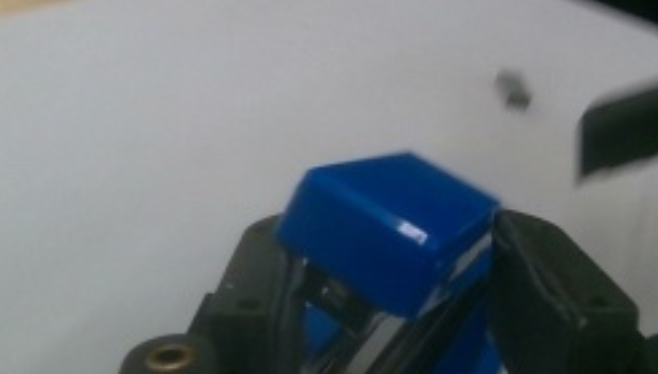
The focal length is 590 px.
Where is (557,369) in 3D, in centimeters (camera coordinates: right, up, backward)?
(2.8, -2.2, -6.9)

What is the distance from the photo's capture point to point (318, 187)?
76 millimetres

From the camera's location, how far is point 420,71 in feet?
1.031

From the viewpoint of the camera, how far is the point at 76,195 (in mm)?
196

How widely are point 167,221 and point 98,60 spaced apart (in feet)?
0.347

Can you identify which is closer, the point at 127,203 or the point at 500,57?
the point at 127,203

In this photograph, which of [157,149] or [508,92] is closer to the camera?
[157,149]

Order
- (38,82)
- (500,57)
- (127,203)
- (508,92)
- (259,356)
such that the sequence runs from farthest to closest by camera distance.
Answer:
(500,57) > (508,92) > (38,82) > (127,203) > (259,356)

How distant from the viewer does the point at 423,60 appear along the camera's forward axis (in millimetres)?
324

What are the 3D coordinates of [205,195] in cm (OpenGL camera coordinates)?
(-4.4, -0.3, -20.8)

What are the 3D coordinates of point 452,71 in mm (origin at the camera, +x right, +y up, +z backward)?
(68, 63, -322)

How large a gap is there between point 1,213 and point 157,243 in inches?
1.91

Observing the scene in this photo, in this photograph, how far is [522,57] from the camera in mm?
355

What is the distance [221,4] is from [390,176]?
273 millimetres

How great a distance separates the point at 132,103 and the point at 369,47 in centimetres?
13.8

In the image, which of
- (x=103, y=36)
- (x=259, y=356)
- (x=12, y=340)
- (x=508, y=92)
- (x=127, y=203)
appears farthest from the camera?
(x=508, y=92)

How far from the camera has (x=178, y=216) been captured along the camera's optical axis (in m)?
0.197

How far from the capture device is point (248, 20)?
1.048 feet

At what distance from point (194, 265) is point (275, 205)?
0.133 feet

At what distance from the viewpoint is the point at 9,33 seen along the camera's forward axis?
263 millimetres

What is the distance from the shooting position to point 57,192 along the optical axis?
0.195 meters

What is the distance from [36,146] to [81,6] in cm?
11.4

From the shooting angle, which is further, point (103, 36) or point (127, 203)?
point (103, 36)
